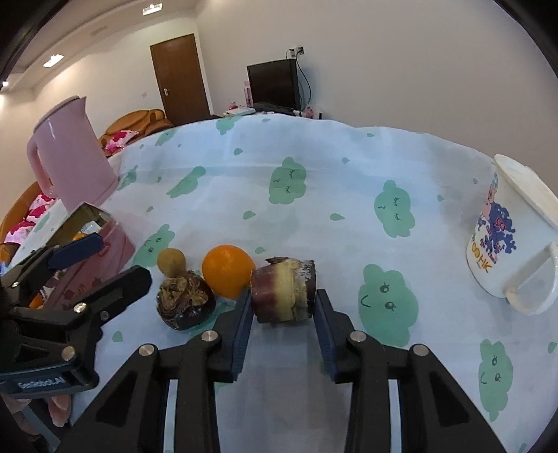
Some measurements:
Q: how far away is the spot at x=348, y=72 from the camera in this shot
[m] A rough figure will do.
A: I'd estimate 0.99 m.
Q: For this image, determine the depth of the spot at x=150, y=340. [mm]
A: Approximately 125 mm.
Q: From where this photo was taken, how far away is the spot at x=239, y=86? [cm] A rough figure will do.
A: It's about 220 cm away.
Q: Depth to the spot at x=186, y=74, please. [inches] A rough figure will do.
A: The camera is 112 in from the spot at x=186, y=74.
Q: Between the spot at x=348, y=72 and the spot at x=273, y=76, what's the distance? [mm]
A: I'd say 725 mm.
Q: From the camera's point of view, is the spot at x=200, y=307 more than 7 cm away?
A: yes
